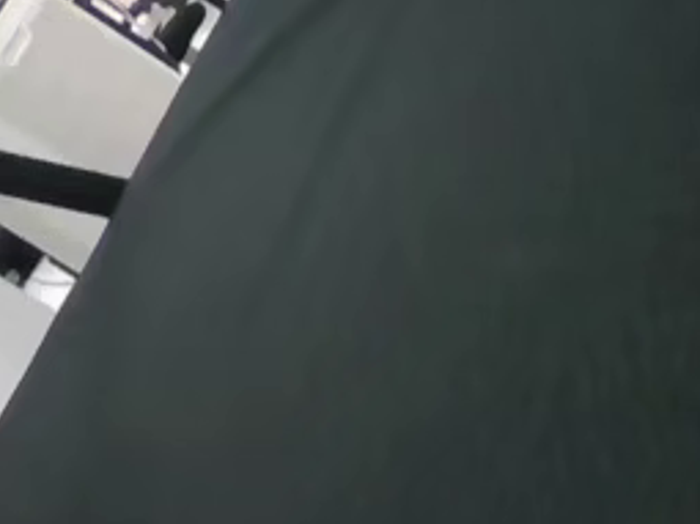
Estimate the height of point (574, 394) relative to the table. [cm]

0.0 cm

